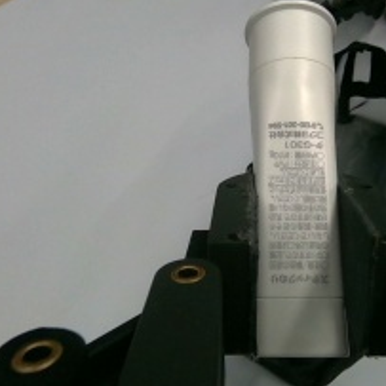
Input: Distance of the tube at pixel (295, 179) from camera < 0.2 metres? True or false?
Output: true
Input: closest to cam between point (303, 335) and point (84, 117)?
Output: point (303, 335)
Input: What is the depth separation between point (280, 12) and point (181, 0), the farther of the two in m? Number only.
Output: 0.312
